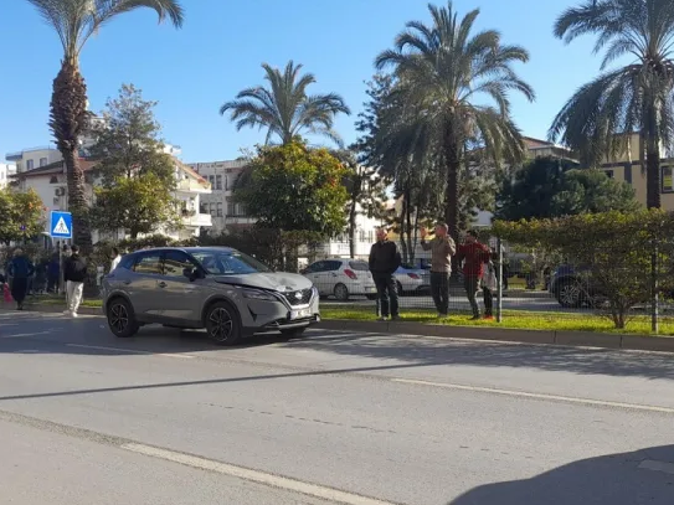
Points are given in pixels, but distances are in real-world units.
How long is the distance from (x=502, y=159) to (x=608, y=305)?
17683 millimetres

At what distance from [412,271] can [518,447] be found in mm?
17225

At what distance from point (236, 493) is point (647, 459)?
299 cm

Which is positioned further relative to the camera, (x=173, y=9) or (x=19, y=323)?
(x=173, y=9)

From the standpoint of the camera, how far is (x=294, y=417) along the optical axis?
6976 mm

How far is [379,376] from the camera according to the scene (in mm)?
9214

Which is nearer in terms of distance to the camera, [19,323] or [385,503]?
[385,503]

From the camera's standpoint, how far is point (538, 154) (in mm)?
53850

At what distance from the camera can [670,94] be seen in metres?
22.9

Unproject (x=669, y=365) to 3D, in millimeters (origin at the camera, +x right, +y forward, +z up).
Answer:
(4374, 10130, -1491)

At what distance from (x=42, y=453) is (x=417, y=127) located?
24.5 metres

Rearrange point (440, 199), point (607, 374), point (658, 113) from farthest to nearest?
point (440, 199)
point (658, 113)
point (607, 374)

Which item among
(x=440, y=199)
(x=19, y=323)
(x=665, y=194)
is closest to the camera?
(x=19, y=323)

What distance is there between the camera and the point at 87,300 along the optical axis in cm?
2189

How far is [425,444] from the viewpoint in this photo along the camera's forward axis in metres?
5.99

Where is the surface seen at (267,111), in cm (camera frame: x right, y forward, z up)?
(-354, 3784, 718)

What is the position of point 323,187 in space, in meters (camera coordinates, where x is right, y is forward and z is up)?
(-0.43, 23.31, 2.01)

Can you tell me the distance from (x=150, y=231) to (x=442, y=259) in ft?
42.9

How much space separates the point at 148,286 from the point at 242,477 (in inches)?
335

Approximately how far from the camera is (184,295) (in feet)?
41.4

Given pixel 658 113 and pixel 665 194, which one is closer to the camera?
pixel 658 113

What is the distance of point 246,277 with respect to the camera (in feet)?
40.1

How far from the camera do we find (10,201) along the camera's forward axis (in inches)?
1946
